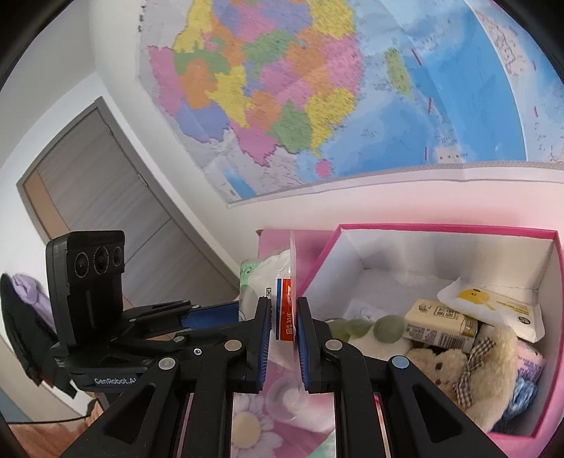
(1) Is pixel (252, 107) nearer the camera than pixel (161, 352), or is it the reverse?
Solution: pixel (161, 352)
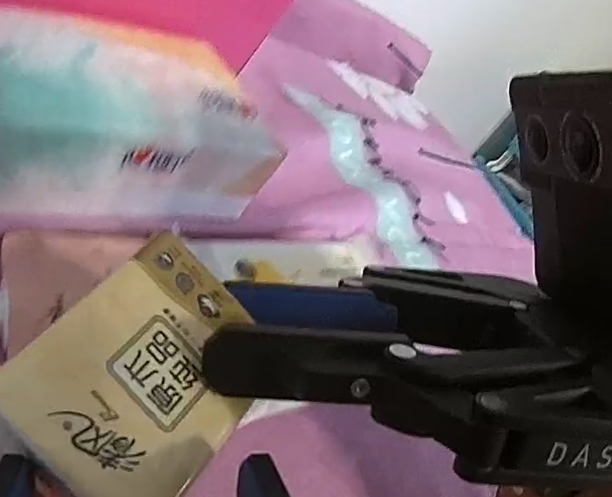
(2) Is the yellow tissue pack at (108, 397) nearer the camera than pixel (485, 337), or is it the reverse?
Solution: the yellow tissue pack at (108, 397)
